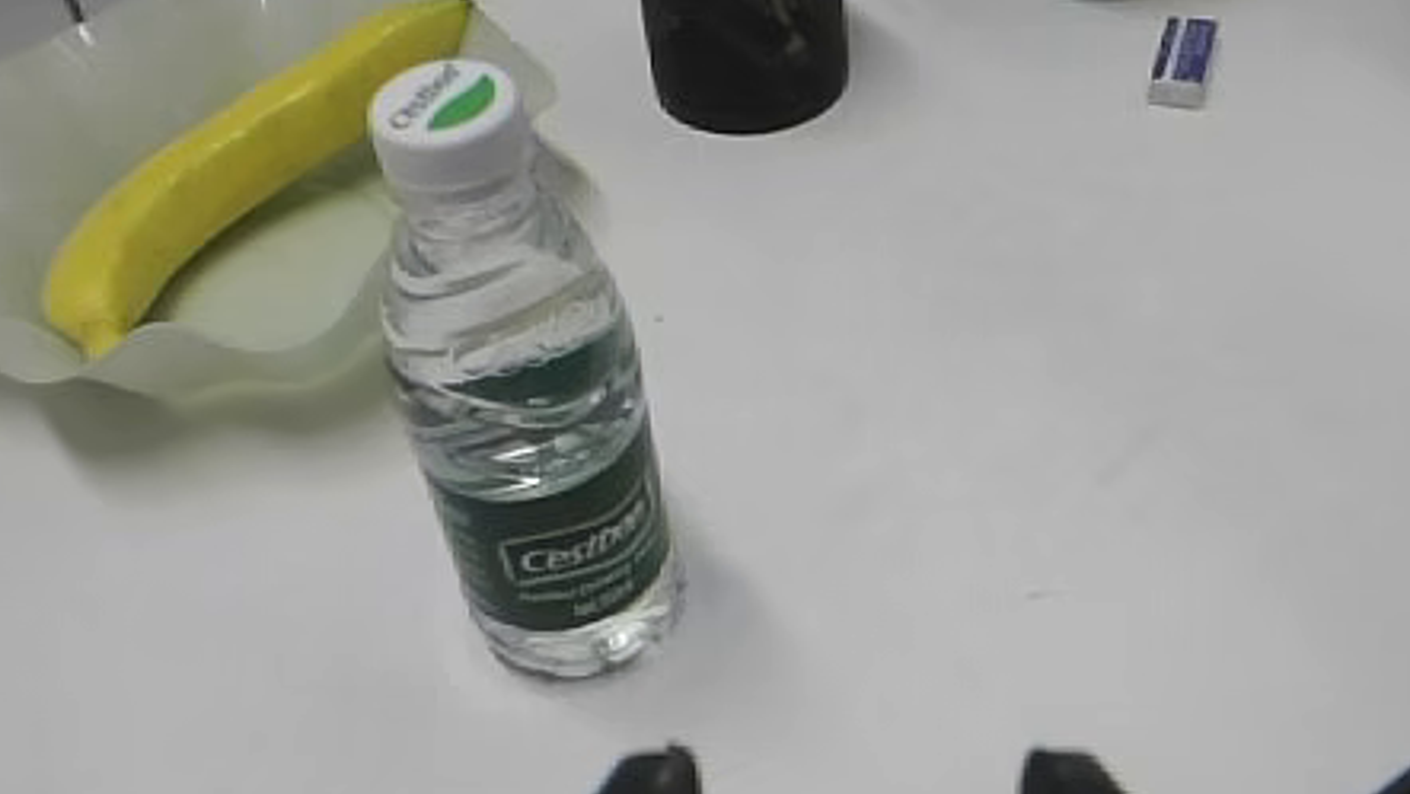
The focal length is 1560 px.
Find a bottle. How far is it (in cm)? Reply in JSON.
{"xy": [508, 333], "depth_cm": 33.8}
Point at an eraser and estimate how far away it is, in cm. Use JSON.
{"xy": [1181, 68], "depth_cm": 58.1}
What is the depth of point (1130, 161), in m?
0.565
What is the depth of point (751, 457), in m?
0.476
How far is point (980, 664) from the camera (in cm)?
41.9
